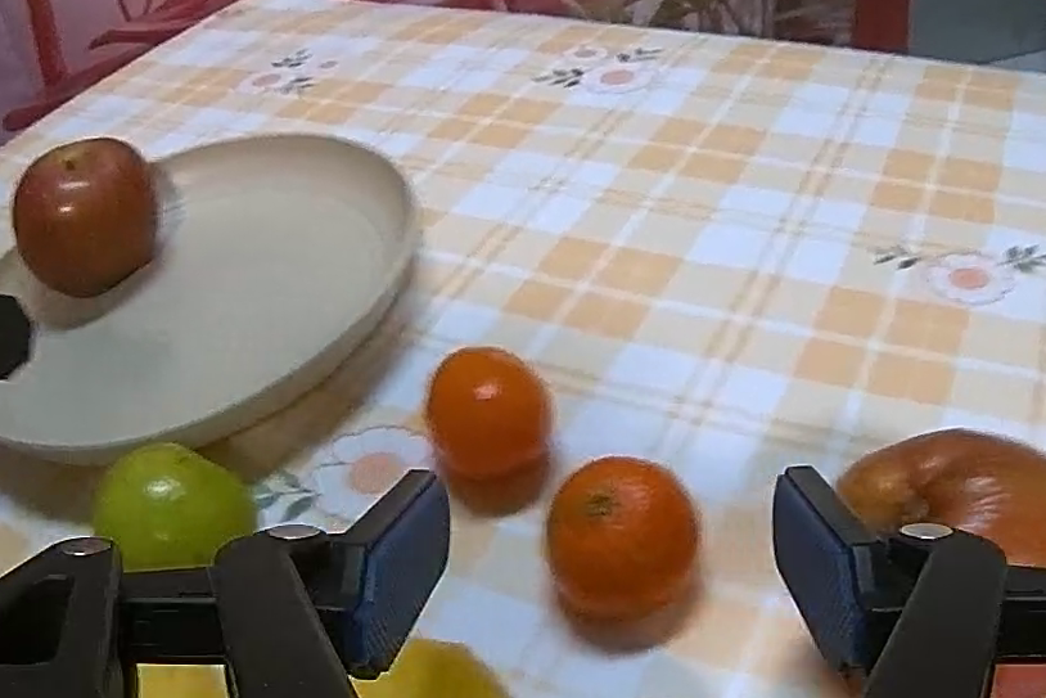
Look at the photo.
If y grows downward from the top of the photo, does the orange at (623, 521) have a smaller y than the apple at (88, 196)?
No.

Someone ordered these by distance from the lens, farthest first: the apple, then the orange at (623, 521). Is that correct or wrong?
Correct.

If you listed the objects in the order a Hebrew reader scans a line, which comes first, the apple or the orange at (623, 521)?
The orange.

Using top-left origin pixel coordinates, which of the apple or the orange at (623, 521) has the maximum vertical coordinate?
The orange.

If this photo were flipped vertically, top to bottom, would the orange at (623, 521) be on the left or right side of the apple?
Right.

A rope from the camera is just long enough to reach the apple. Would it reach the orange at (623, 521) too?
Yes.

